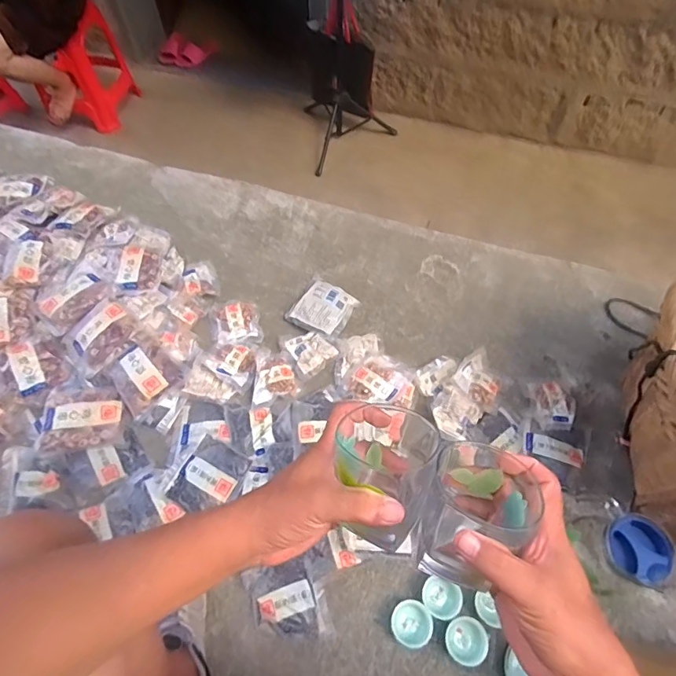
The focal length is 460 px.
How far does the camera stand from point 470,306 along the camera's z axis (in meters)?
1.071

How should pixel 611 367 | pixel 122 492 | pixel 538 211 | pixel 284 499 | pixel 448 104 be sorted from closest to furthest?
pixel 284 499 < pixel 122 492 < pixel 611 367 < pixel 538 211 < pixel 448 104

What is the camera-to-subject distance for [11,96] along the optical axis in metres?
2.071

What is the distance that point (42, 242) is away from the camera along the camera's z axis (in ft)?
3.609

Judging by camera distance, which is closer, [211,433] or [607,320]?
[211,433]

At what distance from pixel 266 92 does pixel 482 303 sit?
1676 millimetres

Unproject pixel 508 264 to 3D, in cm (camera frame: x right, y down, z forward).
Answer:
(41.9, -18.1, 113.0)

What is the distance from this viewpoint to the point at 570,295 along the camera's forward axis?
3.546 ft

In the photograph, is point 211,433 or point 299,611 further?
point 211,433

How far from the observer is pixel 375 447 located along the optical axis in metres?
0.419

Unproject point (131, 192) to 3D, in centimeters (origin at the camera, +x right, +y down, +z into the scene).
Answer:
(-56.8, -40.1, 126.4)

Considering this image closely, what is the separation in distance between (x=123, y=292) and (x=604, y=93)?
188.8cm

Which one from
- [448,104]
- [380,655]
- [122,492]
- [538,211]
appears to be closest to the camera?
[380,655]

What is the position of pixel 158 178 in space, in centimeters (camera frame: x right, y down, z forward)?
(-50.3, -44.6, 128.6)

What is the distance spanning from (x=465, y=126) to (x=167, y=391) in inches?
70.81

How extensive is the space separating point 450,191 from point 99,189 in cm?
129.4

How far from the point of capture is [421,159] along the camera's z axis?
1.967 m

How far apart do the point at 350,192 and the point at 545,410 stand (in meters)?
1.257

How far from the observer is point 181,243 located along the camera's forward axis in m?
1.170

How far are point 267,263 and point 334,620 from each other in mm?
776

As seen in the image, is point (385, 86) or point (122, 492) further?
point (385, 86)

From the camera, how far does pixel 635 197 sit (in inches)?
70.90

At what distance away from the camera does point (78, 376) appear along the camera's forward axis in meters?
0.962
